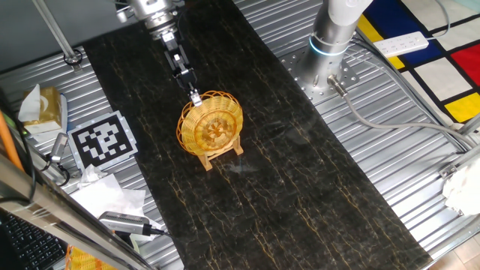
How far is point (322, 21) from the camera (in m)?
0.99
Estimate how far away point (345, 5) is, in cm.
90.0
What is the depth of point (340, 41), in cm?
102.6
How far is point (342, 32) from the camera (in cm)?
99.3
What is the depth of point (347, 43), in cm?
105.1
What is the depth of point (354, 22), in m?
0.97
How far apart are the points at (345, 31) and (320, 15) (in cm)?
8.4
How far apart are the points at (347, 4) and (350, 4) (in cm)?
0.8
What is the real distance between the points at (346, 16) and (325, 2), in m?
0.07
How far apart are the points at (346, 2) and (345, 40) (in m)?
0.16
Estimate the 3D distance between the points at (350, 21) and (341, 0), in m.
0.09
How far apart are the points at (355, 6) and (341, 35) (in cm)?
11.1
